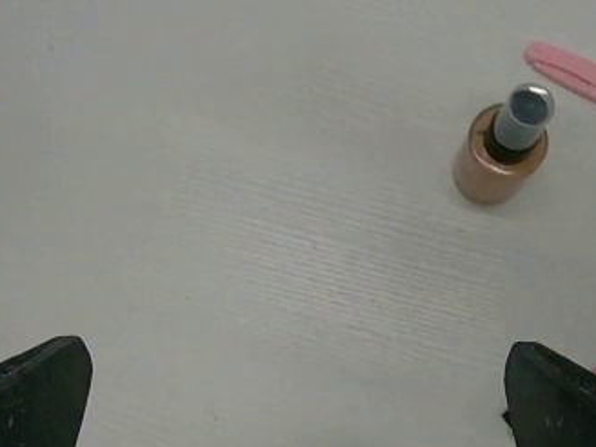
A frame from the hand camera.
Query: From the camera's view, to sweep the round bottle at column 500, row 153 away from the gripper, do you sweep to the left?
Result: no
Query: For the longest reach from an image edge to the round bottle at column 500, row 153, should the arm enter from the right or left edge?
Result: left
